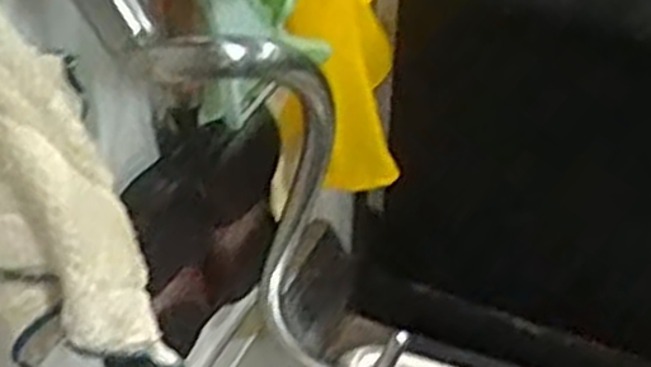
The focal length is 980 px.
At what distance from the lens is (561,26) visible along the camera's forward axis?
2.647 ft

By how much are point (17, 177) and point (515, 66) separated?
0.532 metres

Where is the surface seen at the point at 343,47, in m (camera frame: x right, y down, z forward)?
(0.014, -0.102, 0.735)

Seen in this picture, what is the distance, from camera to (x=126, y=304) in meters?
0.463

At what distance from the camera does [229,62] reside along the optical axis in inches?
17.45

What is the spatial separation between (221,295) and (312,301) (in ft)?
0.648

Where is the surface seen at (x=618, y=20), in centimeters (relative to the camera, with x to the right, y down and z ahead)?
(24.0, -13.3, 78.0)

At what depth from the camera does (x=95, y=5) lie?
0.474 m

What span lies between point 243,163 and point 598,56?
1.069ft

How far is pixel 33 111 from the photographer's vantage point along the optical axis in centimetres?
41.5

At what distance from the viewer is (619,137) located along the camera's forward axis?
2.787 ft

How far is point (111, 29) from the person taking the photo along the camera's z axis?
47.8cm

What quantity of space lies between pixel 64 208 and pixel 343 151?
1.198 ft

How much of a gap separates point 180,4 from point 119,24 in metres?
0.093

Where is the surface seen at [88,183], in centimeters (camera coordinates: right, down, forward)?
(-10.4, 0.0, 44.5)

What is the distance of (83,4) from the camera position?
1.552 ft

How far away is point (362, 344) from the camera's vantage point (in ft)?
3.319
